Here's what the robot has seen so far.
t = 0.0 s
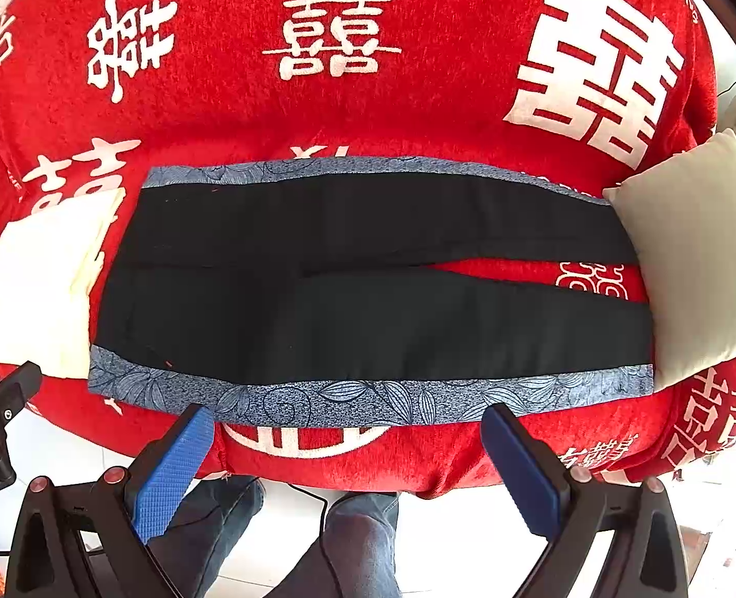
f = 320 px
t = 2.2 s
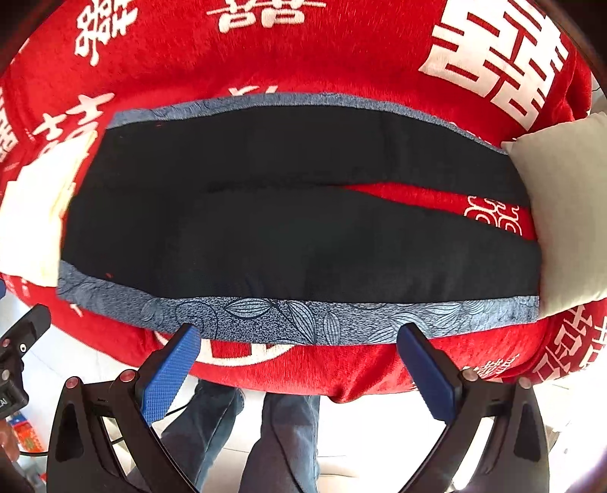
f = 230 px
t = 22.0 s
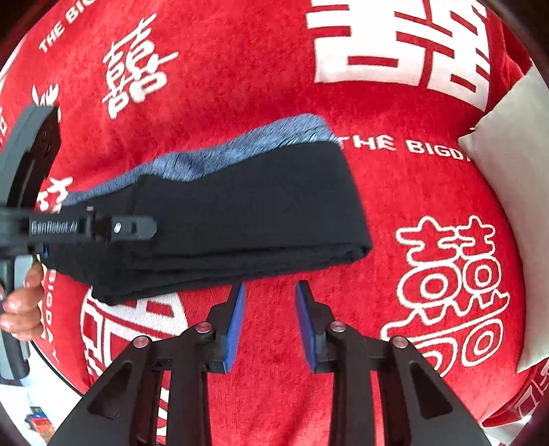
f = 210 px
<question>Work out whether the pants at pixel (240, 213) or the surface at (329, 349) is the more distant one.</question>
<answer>The pants at pixel (240, 213)</answer>
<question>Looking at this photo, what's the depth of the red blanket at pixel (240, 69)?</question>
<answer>Approximately 21 cm</answer>
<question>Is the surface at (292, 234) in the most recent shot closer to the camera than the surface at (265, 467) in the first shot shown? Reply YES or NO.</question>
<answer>YES</answer>
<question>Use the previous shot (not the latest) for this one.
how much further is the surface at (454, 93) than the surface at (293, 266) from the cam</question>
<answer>Approximately 5 cm</answer>
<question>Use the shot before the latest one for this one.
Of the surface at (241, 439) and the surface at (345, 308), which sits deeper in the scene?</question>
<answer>The surface at (241, 439)</answer>
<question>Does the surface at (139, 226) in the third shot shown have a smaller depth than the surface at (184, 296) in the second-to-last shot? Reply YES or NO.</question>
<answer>YES</answer>
